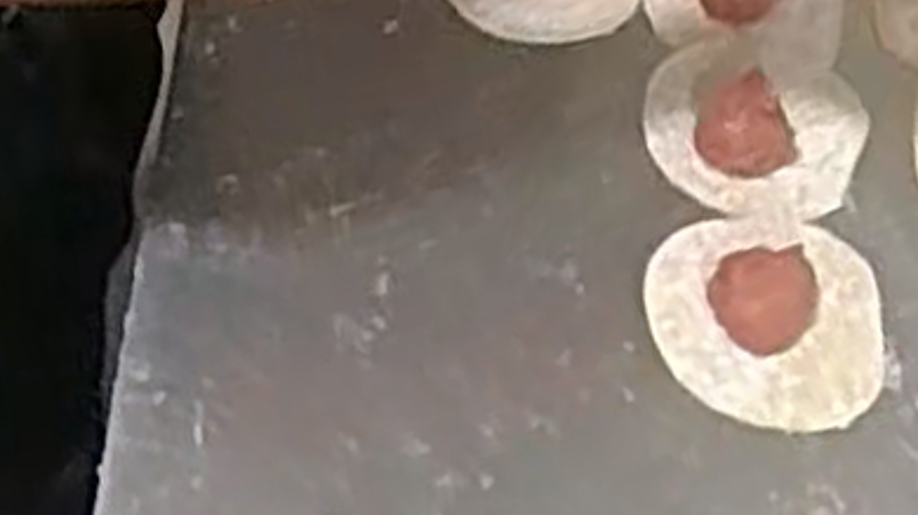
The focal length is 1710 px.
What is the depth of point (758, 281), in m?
0.577
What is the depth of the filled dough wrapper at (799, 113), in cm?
63.4
